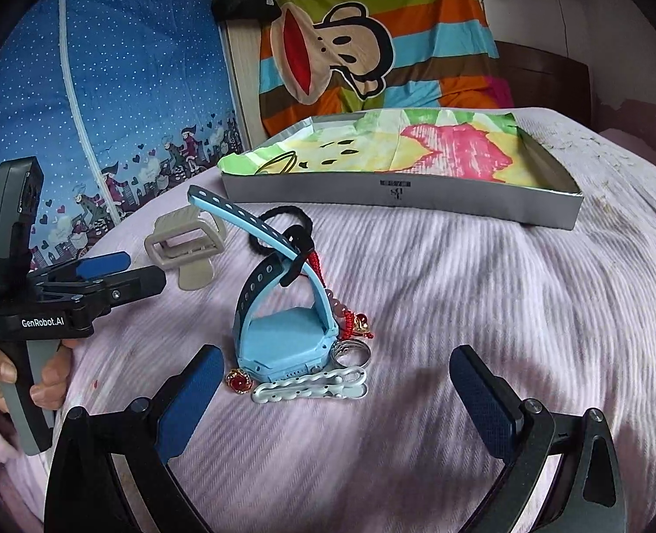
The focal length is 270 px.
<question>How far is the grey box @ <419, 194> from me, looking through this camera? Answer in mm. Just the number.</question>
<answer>192</answer>
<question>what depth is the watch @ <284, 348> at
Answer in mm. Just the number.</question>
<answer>132</answer>
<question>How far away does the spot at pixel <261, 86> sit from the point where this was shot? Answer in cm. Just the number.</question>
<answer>121</answer>
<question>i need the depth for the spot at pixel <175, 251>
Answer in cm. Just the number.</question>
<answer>19</answer>
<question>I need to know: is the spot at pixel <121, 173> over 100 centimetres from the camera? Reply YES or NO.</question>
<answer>NO</answer>
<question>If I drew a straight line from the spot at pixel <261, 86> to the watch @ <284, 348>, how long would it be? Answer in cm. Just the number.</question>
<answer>153</answer>
